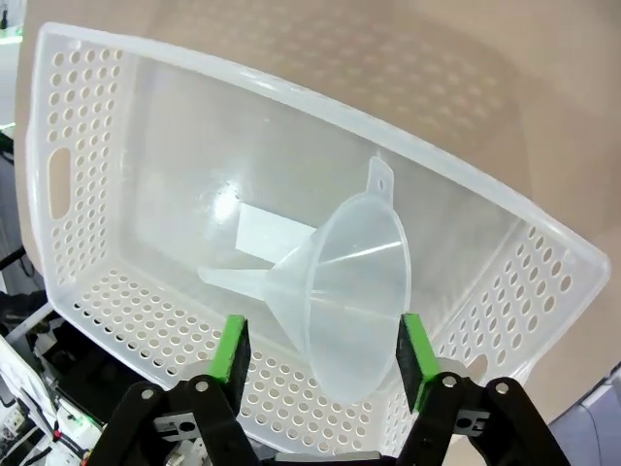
> Can you tell if the spot at (43,361) is closer to the camera than the spot at (523,407)? Write 1 for yes and 0 for no.
0
> Where along the depth axis is the spot at (452,399), counting from the camera?
9.0 centimeters.
> What's the spatial distance between the spot at (388,181) and the spot at (523,407)?
13.3 centimeters.
> In this image, is the spot at (388,181) over 10 centimeters away from the camera? Write 1 for yes and 0 for no.
1
